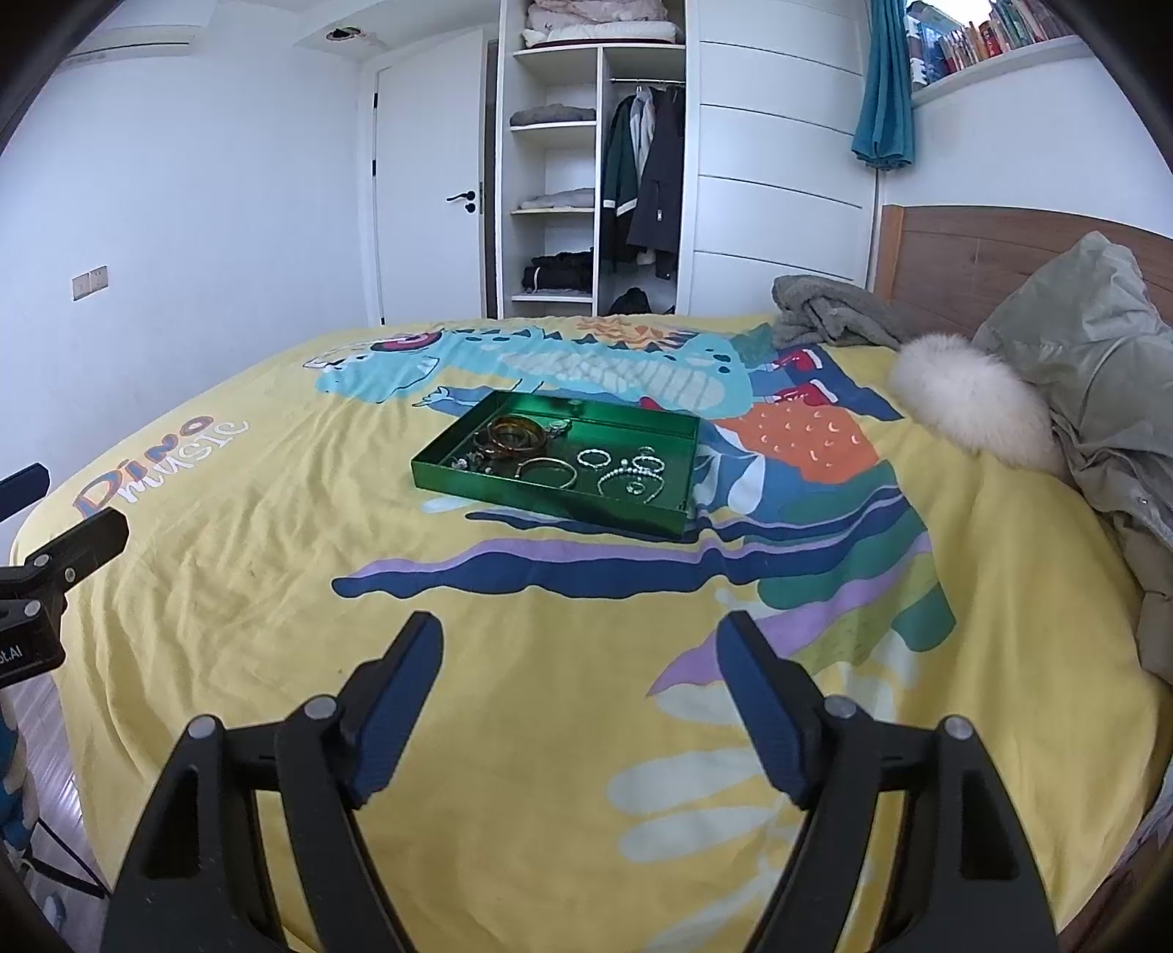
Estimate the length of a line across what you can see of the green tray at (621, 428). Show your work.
Actual span: about 30.7 cm
Opposite edges: (442, 433), (691, 479)
Span in the image = sqrt((691 - 442)^2 + (479 - 433)^2) = 253 px
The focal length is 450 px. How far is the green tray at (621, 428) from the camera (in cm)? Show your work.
Distance = focal length * actual span / span in the image = 450 * 30.7 / 253 = 54.6 cm
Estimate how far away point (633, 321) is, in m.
1.21
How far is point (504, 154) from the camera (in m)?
1.37
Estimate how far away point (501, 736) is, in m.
0.25
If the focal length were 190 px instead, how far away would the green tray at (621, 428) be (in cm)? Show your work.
Distance = focal length * actual span / span in the image = 190 * 30.7 / 253 = 23.1 cm
